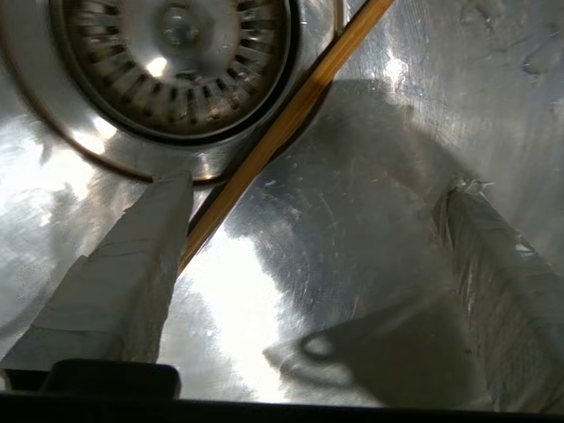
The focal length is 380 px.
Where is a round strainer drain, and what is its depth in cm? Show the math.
Location: (178, 60)
Edge pixels: (72, 70), (282, 70)
Span in pixels = 282 - 72 = 210 px
Actual span ≈ 8.3 cm
Depth = focal length * actual span / span in pixels = 380 * 8.3 / 210 = 15.0 cm
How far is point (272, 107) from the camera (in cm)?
16.2
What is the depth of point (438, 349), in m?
0.21
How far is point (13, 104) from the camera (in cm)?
14.4
